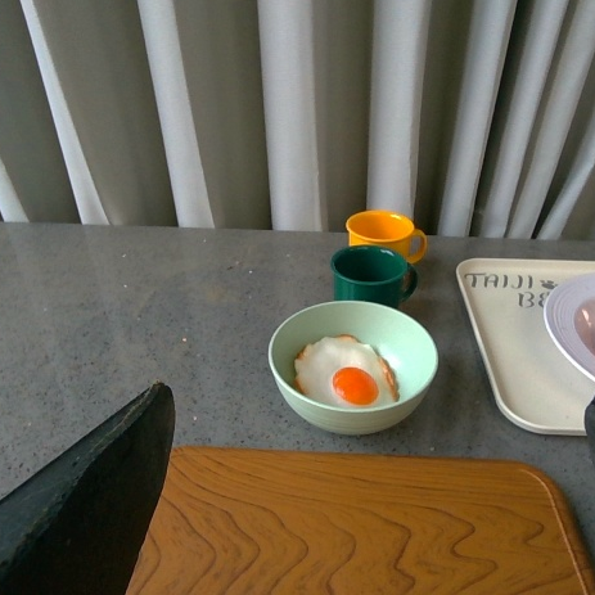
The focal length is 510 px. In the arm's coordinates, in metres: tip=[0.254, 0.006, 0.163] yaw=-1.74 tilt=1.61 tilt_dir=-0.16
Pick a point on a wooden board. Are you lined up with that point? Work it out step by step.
Wooden board: pixel (248, 521)
Spot straight below the gripper: below the image
Error right in the image: about -0.053 m
Error up in the image: about 0.133 m
Image right, in the arm's axes = (cos(yaw), sin(yaw)) = (cos(-1.74), sin(-1.74)) = (-0.168, -0.986)
Image up, in the arm's axes = (-sin(yaw), cos(yaw)) = (0.986, -0.168)
Move = error right * image right + error up * image up = -0.053 * (-0.168, -0.986) + 0.133 * (0.986, -0.168) = (0.140, 0.030) m
Goal = tip + move = (0.254, 0.006) + (0.140, 0.030) = (0.394, 0.036) m
Length of the move = sqrt(0.140^2 + 0.030^2) = 0.143 m
Lined up (within 0.02 m)? 0.143 >= 0.02, so no
